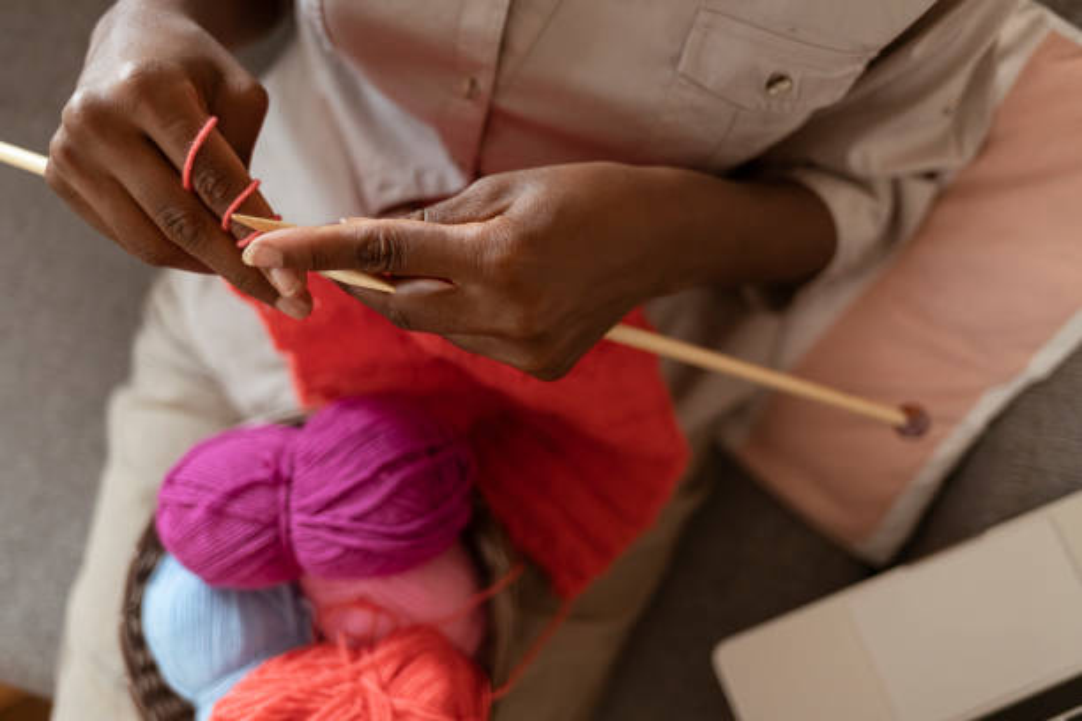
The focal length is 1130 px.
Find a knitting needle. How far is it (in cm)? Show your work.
Position in the image: (722, 363)
Endpoints: (234, 214), (923, 421)
Size in pixels = √((923 - 234)² + (421 - 214)²) = 719 px
True size ≈ 29.4 cm
Distance from the camera = focal length · true size / size in pixels = 1130 · 29.4 / 719 = 46.2 cm
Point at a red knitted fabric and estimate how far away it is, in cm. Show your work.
Position in the image: (515, 426)
Endpoints: (257, 306), (663, 500)
Size in pixels = √((663 - 257)² + (500 - 306)²) = 450 px
True size ≈ 20.1 cm
Distance from the camera = focal length · true size / size in pixels = 1130 · 20.1 / 450 = 50.5 cm
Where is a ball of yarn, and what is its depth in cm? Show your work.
Position in the image: (317, 497)
Endpoints: (158, 522), (472, 472)
Size in pixels = √((472 - 158)² + (522 - 472)²) = 318 px
True size ≈ 12.8 cm
Distance from the camera = focal length · true size / size in pixels = 1130 · 12.8 / 318 = 45.5 cm
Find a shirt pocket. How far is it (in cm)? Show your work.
Position in the image: (745, 91)
Endpoints: (655, 126), (867, 48)
Size in pixels = √((867 - 655)² + (126 - 48)²) = 226 px
True size ≈ 8.5 cm
Distance from the camera = focal length · true size / size in pixels = 1130 · 8.5 / 226 = 42.5 cm
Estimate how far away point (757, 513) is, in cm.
61.9
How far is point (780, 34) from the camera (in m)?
0.407
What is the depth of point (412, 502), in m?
0.450
